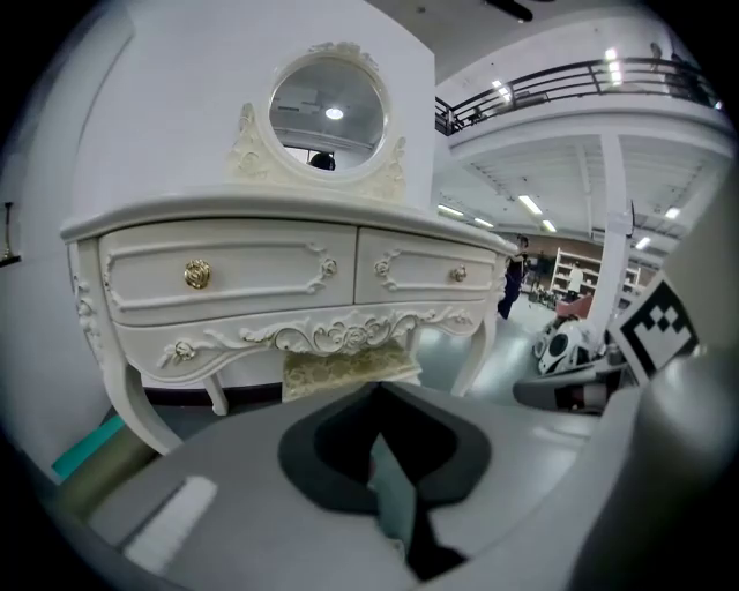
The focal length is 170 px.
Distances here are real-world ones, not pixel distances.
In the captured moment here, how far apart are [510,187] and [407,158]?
4056mm

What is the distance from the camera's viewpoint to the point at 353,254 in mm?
249

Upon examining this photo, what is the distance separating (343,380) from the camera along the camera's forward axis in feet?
1.17

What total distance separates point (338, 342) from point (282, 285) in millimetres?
122

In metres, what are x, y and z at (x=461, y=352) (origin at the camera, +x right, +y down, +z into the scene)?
(0.681, 0.446, 1.227)

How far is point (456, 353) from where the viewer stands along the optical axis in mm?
1206

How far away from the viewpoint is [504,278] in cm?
44.5

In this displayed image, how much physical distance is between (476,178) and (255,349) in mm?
4163

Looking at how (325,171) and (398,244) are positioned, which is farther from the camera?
(325,171)

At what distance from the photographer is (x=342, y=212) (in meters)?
0.21

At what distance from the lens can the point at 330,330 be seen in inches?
10.11

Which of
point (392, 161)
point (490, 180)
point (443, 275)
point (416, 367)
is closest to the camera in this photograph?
point (443, 275)

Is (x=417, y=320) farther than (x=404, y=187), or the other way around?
(x=404, y=187)

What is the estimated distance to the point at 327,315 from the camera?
9.92 inches

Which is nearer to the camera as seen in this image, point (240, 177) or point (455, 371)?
point (240, 177)

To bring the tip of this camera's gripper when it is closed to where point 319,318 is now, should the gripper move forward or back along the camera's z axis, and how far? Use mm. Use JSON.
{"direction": "forward", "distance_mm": 137}

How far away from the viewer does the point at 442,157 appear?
2.32 m

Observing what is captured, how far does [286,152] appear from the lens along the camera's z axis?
16.52 inches

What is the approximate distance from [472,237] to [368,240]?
208mm

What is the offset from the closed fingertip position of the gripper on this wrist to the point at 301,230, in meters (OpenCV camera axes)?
(-0.098, -0.135, 0.092)

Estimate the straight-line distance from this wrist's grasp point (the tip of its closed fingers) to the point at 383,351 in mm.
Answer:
357

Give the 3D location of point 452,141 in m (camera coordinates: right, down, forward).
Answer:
(1.279, -2.510, 2.126)

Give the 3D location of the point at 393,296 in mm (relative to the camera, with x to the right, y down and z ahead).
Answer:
(34, 1, 295)

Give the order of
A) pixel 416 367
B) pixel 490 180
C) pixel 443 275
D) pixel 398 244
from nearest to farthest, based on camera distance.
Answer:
pixel 398 244
pixel 443 275
pixel 416 367
pixel 490 180

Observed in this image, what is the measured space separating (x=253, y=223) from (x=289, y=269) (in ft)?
0.23

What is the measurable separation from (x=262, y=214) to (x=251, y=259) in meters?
0.06

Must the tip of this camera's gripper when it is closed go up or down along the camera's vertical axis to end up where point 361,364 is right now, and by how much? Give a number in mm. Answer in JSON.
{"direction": "down", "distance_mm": 115}
